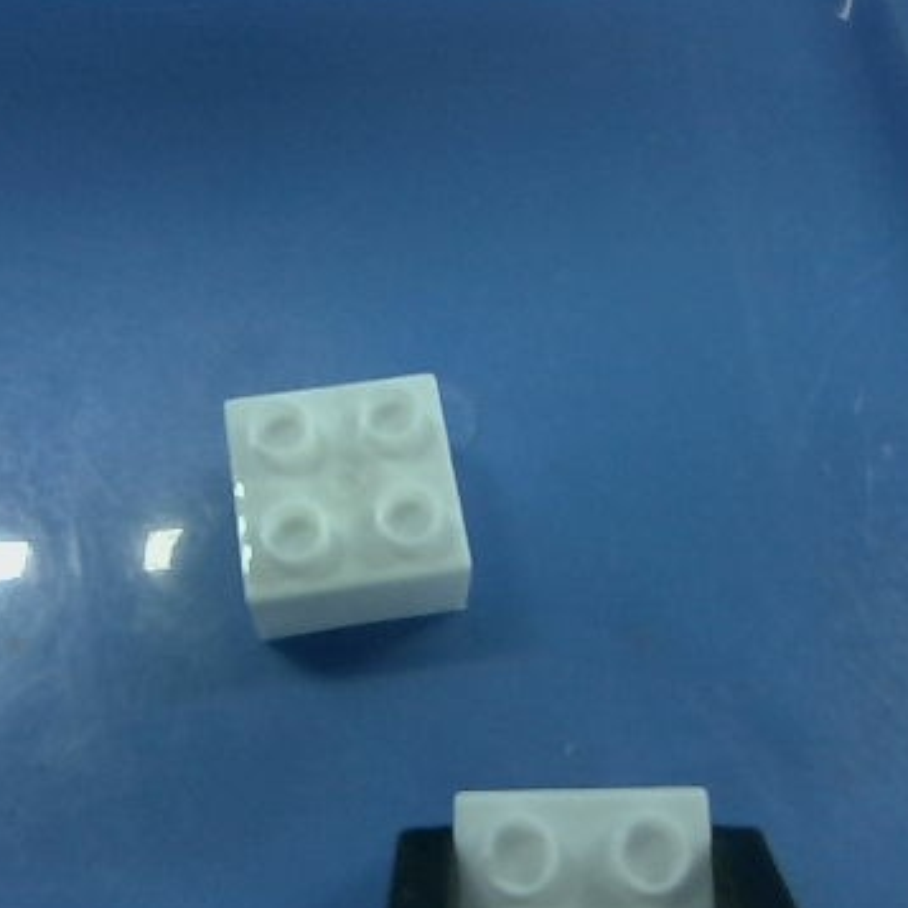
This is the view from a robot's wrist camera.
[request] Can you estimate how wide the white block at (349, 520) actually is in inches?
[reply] 1.2 inches
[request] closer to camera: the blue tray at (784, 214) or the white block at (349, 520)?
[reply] The white block
